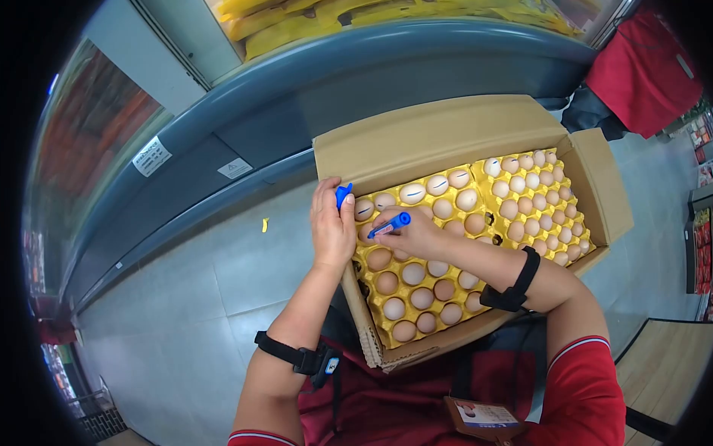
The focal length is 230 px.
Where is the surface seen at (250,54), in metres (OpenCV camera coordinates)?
(-0.186, -0.281, 0.285)

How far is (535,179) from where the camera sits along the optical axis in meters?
0.423

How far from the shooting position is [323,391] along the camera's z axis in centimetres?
37.4

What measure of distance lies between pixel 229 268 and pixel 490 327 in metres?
0.836

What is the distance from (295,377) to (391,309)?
0.712 ft

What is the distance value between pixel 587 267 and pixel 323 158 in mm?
596

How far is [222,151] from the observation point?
0.400 metres

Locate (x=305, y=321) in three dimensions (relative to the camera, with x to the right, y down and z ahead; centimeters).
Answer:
(-6.8, 12.6, 27.9)

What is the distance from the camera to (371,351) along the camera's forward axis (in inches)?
13.24

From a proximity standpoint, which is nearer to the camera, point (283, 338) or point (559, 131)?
point (283, 338)

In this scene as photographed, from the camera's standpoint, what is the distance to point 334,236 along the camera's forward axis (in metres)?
0.319

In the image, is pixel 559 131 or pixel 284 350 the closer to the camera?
pixel 284 350

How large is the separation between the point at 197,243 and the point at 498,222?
1.050m

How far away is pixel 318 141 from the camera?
1.496ft

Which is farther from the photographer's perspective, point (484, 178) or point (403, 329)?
point (484, 178)

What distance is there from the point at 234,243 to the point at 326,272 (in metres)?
0.627

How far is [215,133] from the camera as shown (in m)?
0.336

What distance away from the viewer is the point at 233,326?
2.482 ft

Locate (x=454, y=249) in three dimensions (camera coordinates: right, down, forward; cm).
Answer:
(13.8, 3.6, 30.7)

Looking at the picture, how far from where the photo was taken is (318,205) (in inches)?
13.65

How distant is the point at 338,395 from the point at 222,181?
20.66 inches
